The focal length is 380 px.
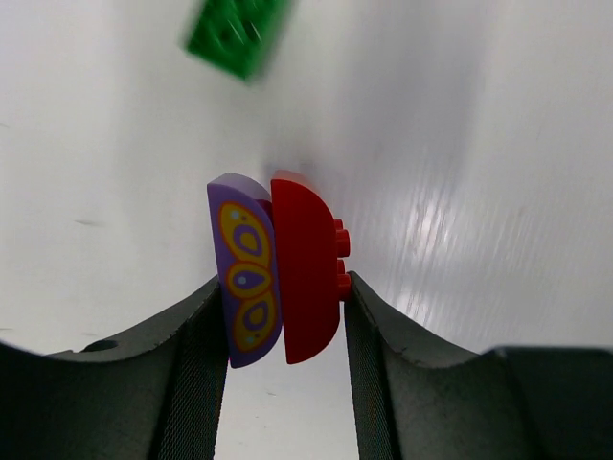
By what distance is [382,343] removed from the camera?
79 mm

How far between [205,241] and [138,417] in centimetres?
14.8

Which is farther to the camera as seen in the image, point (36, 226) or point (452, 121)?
point (36, 226)

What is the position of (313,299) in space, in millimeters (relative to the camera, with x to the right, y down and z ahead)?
(3, 22, 123)

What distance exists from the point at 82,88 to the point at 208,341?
0.550ft

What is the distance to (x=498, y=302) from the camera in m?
0.201

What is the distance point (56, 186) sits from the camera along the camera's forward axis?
20.7 centimetres

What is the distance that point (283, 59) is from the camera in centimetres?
18.7

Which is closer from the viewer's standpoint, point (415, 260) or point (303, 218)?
point (303, 218)

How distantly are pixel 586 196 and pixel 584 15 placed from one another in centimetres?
8.5

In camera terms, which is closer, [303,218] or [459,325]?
[303,218]

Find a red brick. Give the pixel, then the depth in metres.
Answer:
(305, 267), 0.120 metres

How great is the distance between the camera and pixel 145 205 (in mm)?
205

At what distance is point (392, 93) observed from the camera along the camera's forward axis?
7.33 inches

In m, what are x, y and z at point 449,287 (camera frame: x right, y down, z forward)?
(0.078, 0.030, 0.201)

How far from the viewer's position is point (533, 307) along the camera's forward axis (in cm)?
20.0

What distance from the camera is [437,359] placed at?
65 millimetres

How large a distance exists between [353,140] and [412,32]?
58mm
